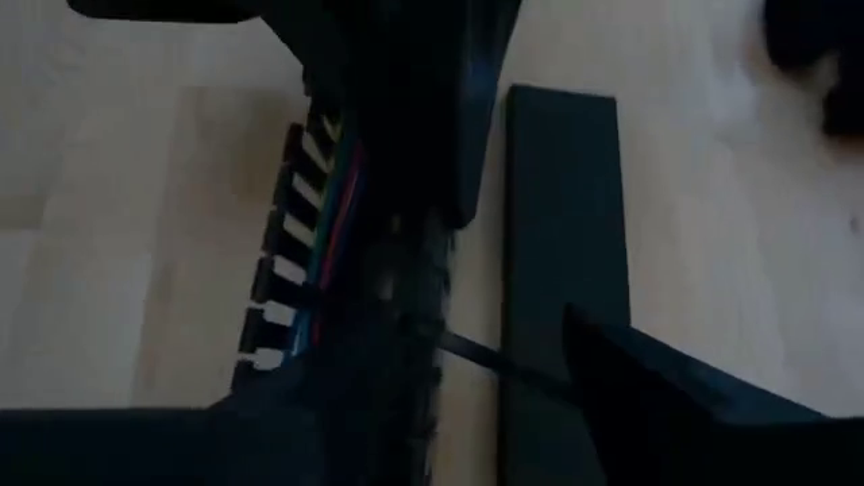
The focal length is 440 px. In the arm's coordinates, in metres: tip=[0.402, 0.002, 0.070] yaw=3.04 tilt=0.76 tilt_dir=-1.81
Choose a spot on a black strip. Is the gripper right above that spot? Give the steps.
Black strip: at (515, 370)
Going straight down, the gripper lands at: (440, 359)
Error right in the picture ≈ 0.028 m
Error up in the picture ≈ -0.004 m
Picture right, in the arm's axes = (cos(yaw), sin(yaw)) = (cos(3.04), sin(3.04)) = (-0.995, 0.101)
Picture up, in the arm's axes = (-sin(yaw), cos(yaw)) = (-0.101, -0.995)
Move = error right · picture right + error up · picture up = 0.028 · (-0.995, 0.101) + (-0.004) · (-0.101, -0.995) = (-0.027, 0.007) m
Target = tip + move = (0.402, 0.002) + (-0.027, 0.007) = (0.375, 0.009) m
Length of the move = √((-0.027)² + 0.007²) = 0.028 m
Lined up (within 0.02 m)? 0.028 ≥ 0.02, so no
